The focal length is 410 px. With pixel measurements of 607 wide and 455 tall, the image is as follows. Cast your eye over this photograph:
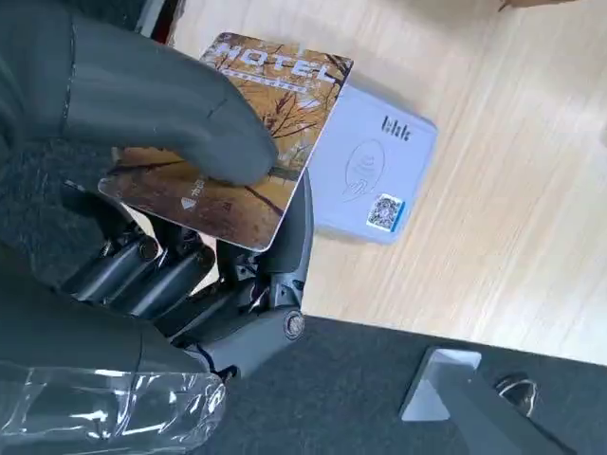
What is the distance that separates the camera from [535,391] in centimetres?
201.5

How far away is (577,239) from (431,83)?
0.257m

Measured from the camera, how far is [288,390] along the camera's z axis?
129.4 cm

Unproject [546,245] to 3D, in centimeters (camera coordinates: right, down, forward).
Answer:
(23.1, 1.8, 41.0)

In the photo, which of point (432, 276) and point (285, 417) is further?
point (285, 417)

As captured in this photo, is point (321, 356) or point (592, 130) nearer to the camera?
point (592, 130)

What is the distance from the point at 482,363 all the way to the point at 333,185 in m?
1.747

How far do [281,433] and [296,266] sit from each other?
1373 mm

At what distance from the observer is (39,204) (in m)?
0.805

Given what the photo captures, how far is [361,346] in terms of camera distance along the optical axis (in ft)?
4.561

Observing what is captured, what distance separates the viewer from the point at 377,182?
266mm

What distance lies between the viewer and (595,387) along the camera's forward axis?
228.3cm

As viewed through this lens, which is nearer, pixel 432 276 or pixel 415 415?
pixel 432 276

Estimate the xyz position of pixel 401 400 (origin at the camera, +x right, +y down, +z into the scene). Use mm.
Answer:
(365, 652, 1569)

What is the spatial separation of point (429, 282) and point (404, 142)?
0.440 feet

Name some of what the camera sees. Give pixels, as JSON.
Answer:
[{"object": "card", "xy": [295, 109]}]

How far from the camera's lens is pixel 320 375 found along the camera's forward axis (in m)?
1.338

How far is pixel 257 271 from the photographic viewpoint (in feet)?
0.433
